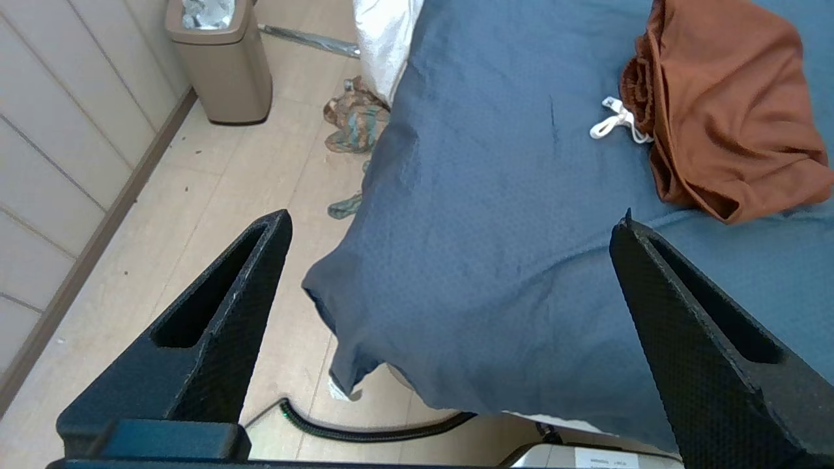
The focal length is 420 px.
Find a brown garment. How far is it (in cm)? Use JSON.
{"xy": [722, 111], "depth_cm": 45.2}
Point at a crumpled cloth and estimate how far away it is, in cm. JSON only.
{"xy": [354, 120], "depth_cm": 101.2}
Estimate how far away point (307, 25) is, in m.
1.196
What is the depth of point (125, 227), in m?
0.937
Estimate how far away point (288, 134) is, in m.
1.054
